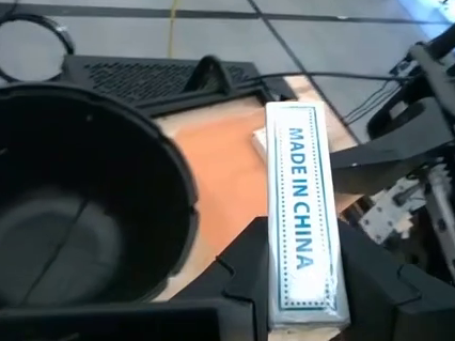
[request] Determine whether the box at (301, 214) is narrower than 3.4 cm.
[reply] yes
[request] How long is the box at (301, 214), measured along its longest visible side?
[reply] The span of the box at (301, 214) along its longest direction is 6.4 cm.
